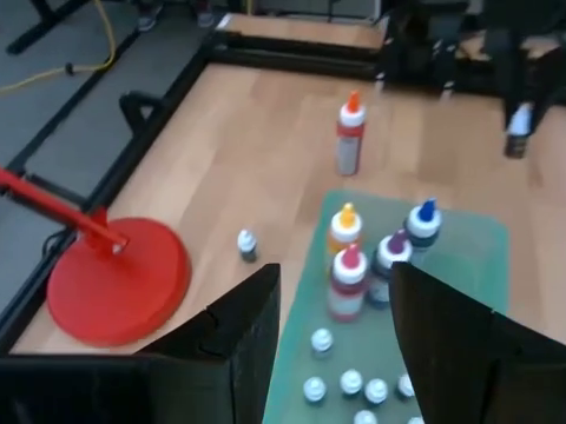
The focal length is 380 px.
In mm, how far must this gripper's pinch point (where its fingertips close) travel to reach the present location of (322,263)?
326

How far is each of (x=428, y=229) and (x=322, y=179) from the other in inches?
7.80

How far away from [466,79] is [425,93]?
0.07 metres

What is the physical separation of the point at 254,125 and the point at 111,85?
200.9 cm

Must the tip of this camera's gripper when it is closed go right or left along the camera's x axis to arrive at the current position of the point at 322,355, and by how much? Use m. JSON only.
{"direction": "right", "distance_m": 0.024}

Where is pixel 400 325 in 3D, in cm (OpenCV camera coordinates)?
(2.9, 2.9, 9.4)

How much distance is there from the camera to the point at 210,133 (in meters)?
0.59

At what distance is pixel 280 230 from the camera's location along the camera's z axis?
18.42 inches

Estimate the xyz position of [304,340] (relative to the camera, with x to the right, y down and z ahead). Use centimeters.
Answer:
(2.2, 13.0, 38.2)

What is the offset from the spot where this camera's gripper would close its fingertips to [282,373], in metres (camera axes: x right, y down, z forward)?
(-0.016, 0.136, 0.256)

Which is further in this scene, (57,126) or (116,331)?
(57,126)

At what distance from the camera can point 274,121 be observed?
594 mm

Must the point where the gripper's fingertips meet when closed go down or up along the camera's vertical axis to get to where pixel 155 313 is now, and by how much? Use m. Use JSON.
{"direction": "down", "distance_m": 0.083}

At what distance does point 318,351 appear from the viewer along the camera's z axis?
355mm

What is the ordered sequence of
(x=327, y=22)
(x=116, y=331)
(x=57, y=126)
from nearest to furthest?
(x=116, y=331), (x=327, y=22), (x=57, y=126)

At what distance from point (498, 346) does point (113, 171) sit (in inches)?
21.20

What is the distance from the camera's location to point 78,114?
210.2 centimetres

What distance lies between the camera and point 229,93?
2.120 ft

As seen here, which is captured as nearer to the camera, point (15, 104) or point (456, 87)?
point (456, 87)

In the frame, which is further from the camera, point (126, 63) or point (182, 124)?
point (126, 63)

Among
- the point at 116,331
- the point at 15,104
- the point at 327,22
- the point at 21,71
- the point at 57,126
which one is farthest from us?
the point at 21,71

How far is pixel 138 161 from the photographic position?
1.820 feet

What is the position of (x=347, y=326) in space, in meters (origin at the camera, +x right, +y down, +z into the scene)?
(0.066, 0.118, 0.387)

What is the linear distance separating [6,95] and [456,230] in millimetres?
2664

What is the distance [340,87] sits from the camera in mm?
636

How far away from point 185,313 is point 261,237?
122 mm

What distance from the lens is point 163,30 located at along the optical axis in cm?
260.2
